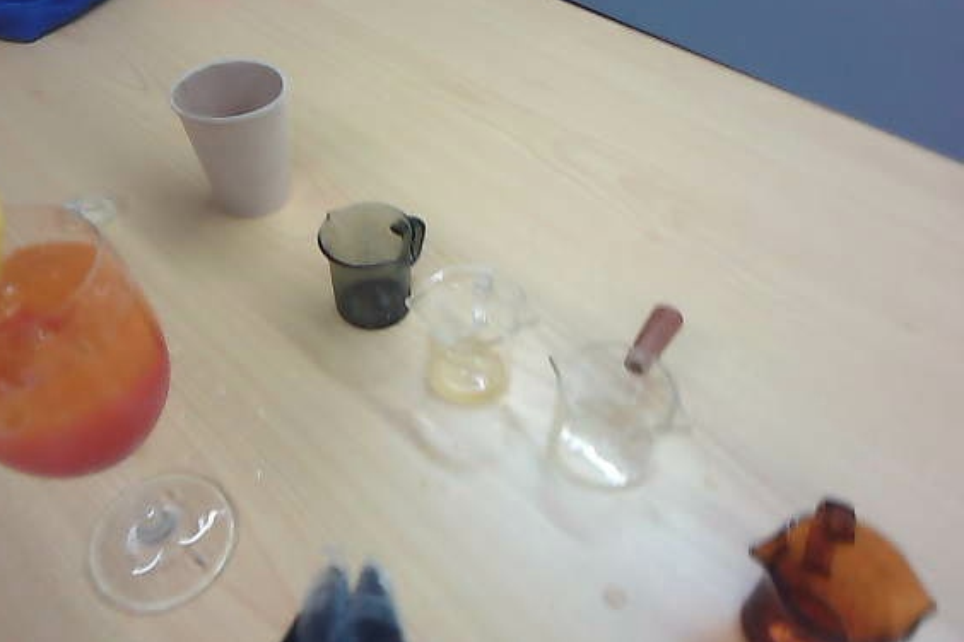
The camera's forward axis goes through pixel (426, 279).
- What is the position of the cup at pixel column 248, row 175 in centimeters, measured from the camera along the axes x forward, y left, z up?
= (53.7, 12.3, 7.2)
